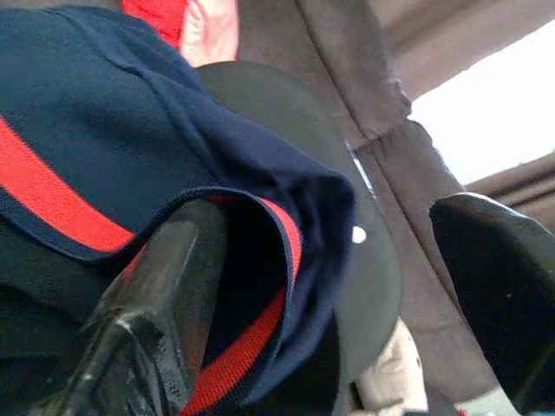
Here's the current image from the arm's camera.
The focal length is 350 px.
**Distance of the striped hem at column 286, row 261 from the lens?**
about 8.5 centimeters

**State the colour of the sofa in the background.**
The sofa is greyish brown.

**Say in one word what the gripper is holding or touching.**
Clothing

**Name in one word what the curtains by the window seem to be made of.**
Fabric

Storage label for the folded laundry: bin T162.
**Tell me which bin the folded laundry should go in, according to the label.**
The folded laundry should go in bin T162.

